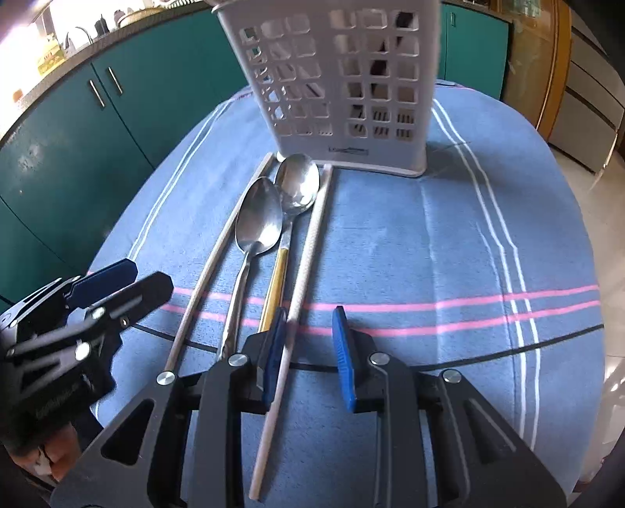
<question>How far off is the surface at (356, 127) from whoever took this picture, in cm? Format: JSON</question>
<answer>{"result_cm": 16.0}</answer>
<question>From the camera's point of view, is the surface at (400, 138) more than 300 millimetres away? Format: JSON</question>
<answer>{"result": false}</answer>
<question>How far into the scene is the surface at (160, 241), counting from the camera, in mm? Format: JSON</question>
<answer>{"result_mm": 189}</answer>
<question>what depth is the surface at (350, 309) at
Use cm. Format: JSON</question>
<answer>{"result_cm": 13.3}</answer>
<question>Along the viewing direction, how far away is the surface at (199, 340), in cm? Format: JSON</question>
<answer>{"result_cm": 13.6}</answer>
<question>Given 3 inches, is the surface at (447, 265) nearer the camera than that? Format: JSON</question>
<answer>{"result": false}</answer>
